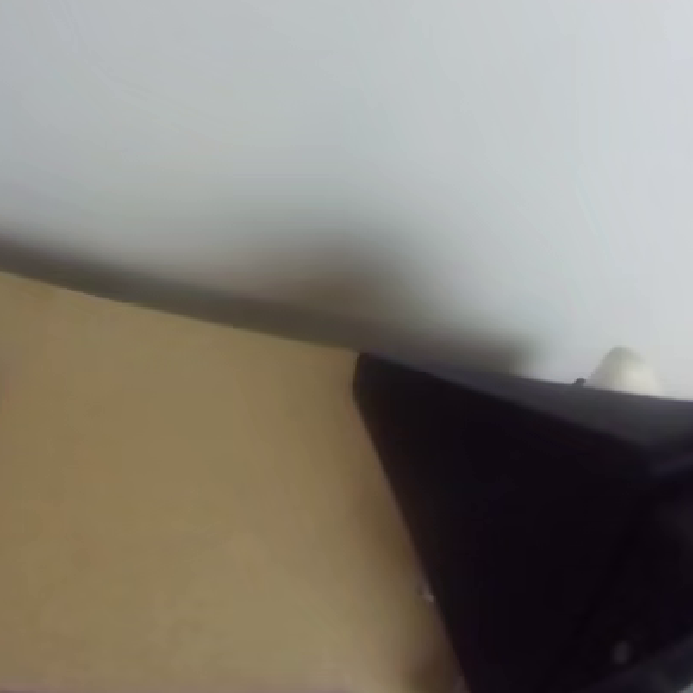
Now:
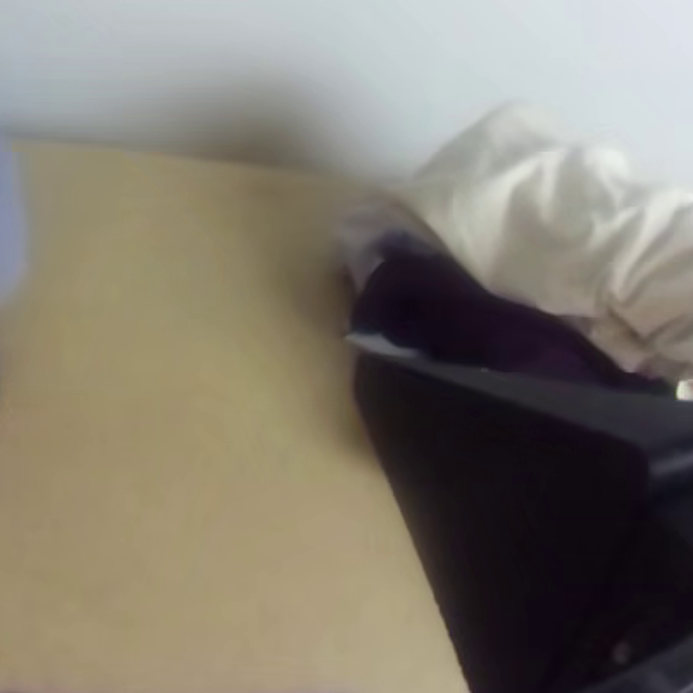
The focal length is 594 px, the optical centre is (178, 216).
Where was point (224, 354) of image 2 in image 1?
[309, 601]
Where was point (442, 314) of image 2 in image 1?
hidden
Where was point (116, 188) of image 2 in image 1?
[200, 380]
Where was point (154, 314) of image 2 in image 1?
[242, 555]
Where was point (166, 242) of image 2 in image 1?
[254, 460]
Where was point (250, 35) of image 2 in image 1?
[349, 186]
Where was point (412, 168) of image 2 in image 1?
[494, 320]
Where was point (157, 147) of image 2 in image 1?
[233, 280]
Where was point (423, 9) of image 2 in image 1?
[536, 175]
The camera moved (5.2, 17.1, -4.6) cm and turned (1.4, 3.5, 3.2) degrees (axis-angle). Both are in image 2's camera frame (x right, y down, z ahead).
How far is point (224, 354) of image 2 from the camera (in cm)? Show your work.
In image 1: (309, 601)
Lens distortion: too large to triangulate
Depth by eye ≈ 37.1 cm
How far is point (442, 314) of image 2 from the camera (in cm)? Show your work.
In image 1: hidden, so can't triangulate
Depth by eye ≈ 29.8 cm
